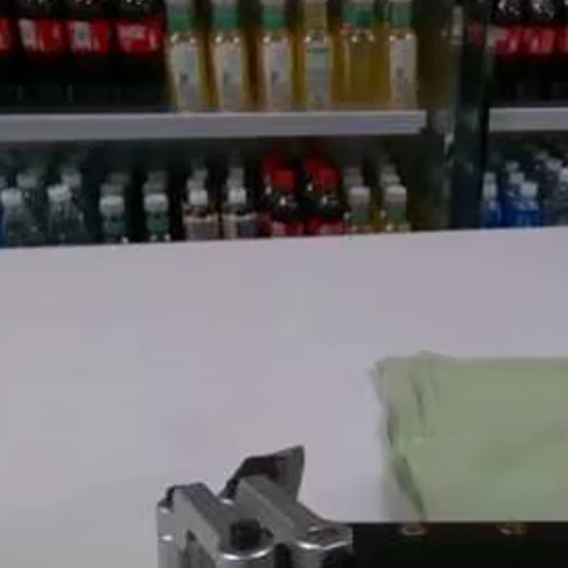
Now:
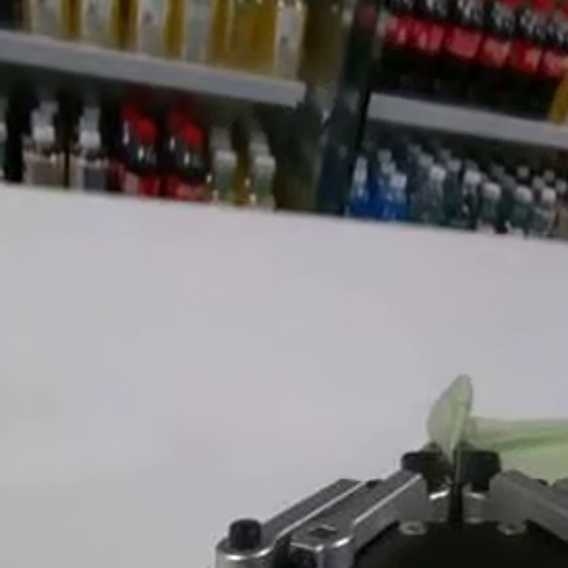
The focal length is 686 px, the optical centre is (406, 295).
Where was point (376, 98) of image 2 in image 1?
[495, 112]
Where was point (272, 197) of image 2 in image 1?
[407, 224]
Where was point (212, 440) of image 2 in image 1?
[367, 449]
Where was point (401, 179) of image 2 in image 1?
[531, 187]
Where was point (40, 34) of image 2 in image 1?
[186, 110]
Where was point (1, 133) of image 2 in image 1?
[163, 203]
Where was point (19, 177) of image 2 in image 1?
[182, 238]
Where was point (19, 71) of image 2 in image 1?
[173, 146]
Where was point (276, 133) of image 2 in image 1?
[404, 162]
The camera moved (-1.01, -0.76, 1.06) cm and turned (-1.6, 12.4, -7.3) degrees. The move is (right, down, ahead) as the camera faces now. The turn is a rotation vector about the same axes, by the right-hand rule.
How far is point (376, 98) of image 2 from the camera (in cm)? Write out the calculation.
Match in image 1: (495, 112)
Lens distortion: small
Without the rotation = (495, 112) rotated by (1.6, -12.4, 7.3) degrees = (370, 96)
Disparity in x = 370 − 376 = -6 px, too small to triangulate
Depth ≈ 123.1 cm
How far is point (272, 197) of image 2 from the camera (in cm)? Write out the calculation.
Match in image 1: (407, 224)
Lens distortion: small
Without the rotation = (407, 224) rotated by (1.6, -12.4, 7.3) degrees = (267, 194)
Disparity in x = 267 − 272 = -5 px, too small to triangulate
Depth ≈ 128.3 cm
